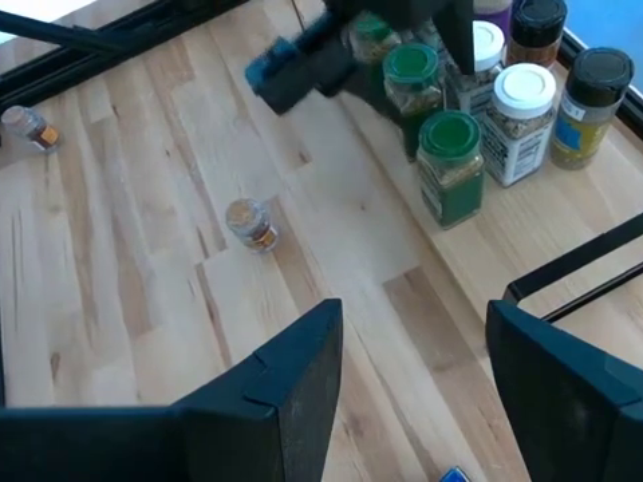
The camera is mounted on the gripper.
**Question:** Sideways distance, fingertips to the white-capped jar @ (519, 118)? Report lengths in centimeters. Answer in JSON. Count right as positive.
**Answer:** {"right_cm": 9.6}

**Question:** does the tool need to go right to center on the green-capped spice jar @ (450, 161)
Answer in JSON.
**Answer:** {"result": true}

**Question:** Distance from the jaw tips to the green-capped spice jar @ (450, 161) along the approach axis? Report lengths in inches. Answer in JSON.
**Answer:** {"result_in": 8.5}

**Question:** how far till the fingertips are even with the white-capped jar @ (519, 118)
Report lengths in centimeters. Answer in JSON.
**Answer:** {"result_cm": 24.1}

